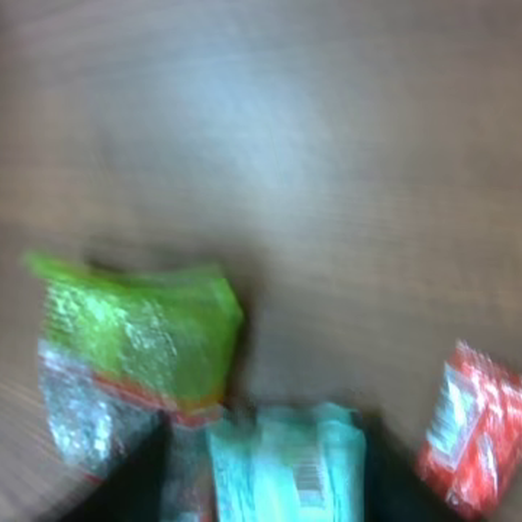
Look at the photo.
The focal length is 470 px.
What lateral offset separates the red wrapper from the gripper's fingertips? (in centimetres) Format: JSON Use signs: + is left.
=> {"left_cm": -8.4}
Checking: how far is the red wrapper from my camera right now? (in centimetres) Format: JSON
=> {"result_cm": 18.1}
